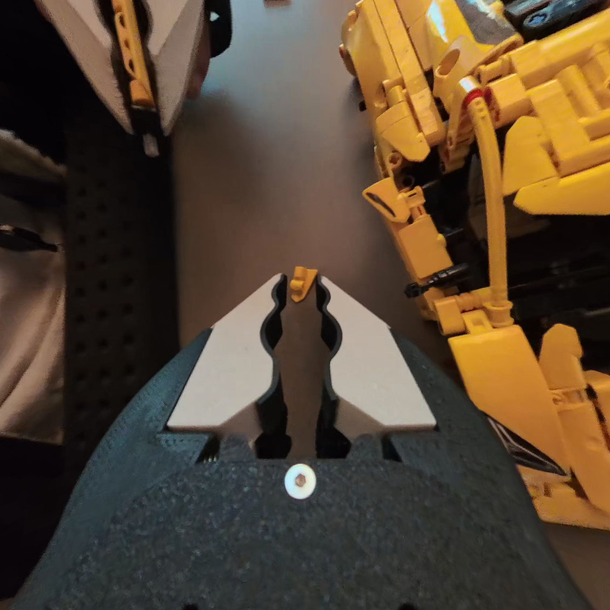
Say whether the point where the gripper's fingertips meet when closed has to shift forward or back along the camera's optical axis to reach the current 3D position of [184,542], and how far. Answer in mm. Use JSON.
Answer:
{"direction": "back", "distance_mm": 110}

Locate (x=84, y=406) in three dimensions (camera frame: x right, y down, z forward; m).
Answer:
(-0.159, 0.073, 0.185)

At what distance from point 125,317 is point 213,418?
160mm

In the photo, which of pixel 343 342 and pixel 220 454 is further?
pixel 343 342

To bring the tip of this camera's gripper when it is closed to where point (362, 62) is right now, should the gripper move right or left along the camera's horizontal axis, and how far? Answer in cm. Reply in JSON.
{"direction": "right", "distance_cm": 2.9}

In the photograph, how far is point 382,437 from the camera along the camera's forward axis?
0.063 m

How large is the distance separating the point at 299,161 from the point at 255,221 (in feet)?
0.168

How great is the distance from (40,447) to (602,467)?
34.3 centimetres

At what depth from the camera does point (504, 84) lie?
0.274ft

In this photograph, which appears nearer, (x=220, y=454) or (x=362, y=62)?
(x=220, y=454)

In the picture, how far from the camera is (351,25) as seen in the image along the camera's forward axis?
133mm

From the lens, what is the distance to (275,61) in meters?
0.194

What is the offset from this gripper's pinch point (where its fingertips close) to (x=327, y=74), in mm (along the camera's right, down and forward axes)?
(17, -147, 28)

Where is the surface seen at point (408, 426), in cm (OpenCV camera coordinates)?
(2.6, 3.0, 6.3)

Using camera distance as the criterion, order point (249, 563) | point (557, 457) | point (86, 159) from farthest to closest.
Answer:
point (86, 159), point (557, 457), point (249, 563)

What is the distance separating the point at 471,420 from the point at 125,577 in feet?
0.245

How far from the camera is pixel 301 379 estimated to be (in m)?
0.162

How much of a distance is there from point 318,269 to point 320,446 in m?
0.110

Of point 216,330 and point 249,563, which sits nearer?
point 249,563

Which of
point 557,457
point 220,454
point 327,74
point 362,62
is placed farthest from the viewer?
point 327,74

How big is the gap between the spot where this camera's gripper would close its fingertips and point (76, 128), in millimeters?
251

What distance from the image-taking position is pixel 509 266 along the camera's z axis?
10.1cm

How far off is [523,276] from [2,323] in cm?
34.8

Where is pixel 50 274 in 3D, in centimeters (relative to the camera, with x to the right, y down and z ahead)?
(-23.9, -2.9, 24.0)

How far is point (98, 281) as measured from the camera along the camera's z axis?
0.195 metres

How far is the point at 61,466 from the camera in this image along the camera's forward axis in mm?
184

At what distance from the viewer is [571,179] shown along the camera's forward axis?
7.6 centimetres
